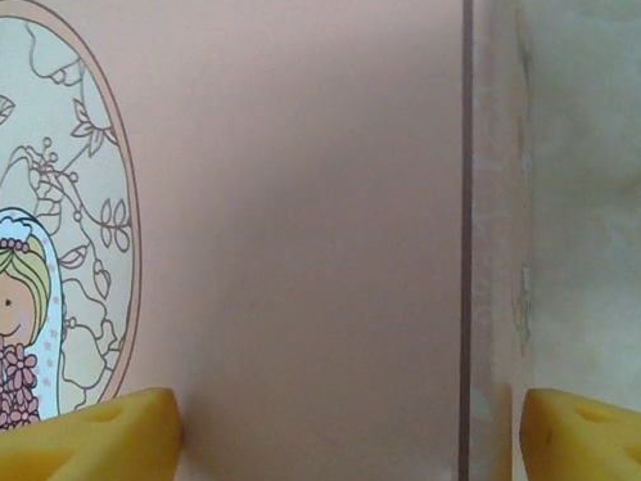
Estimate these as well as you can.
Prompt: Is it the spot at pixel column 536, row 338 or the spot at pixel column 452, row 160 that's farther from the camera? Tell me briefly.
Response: The spot at pixel column 536, row 338 lies farther out.

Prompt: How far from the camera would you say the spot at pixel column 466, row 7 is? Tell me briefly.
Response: The camera is 6.9 cm from the spot at pixel column 466, row 7.

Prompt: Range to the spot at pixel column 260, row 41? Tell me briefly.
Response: I'd estimate 8.5 cm.

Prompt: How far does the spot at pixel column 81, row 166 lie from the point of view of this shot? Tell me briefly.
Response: The spot at pixel column 81, row 166 sits about 10.9 cm away.

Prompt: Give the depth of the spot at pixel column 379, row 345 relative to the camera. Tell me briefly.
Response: The camera is 7.5 cm from the spot at pixel column 379, row 345.

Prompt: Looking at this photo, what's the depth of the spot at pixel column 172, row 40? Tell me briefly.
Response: I'd estimate 9.5 cm.

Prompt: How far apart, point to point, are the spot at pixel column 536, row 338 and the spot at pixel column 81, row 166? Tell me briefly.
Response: They're about 12.7 cm apart.

